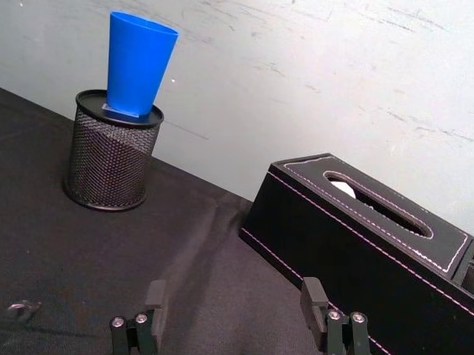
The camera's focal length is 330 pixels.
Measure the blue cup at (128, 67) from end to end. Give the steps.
Real span ~ 9.4 cm
Opposite edges: (113, 109), (146, 19)
Apparent span = sqrt((146 - 113)**2 + (109 - 19)**2) = 96 px
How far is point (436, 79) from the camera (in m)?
0.53
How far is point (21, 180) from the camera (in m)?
0.33
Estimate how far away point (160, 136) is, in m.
0.75
